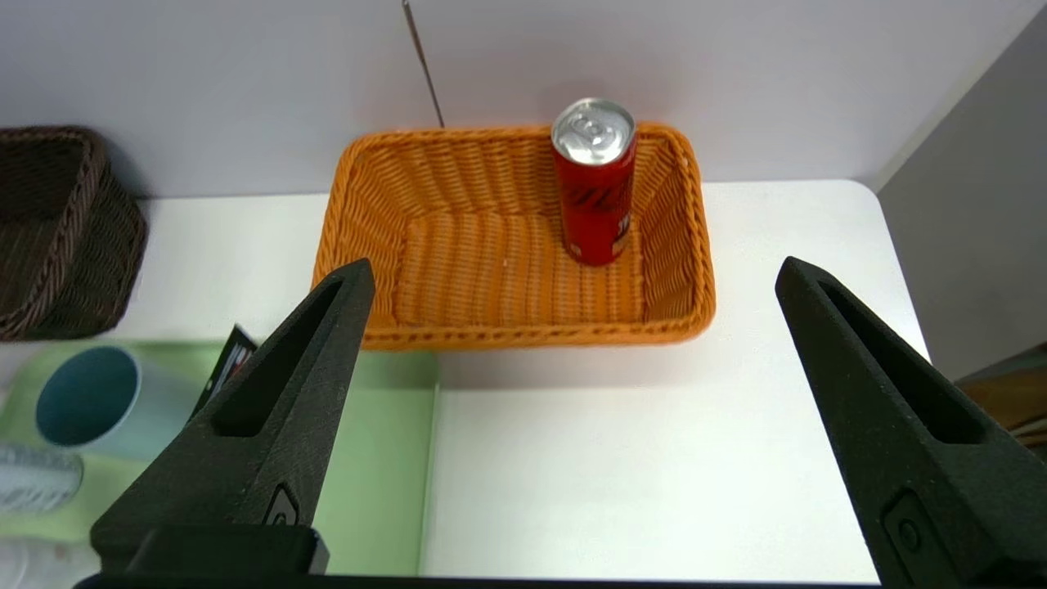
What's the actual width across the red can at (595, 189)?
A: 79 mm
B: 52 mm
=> B
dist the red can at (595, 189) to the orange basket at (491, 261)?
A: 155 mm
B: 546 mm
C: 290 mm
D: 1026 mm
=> A
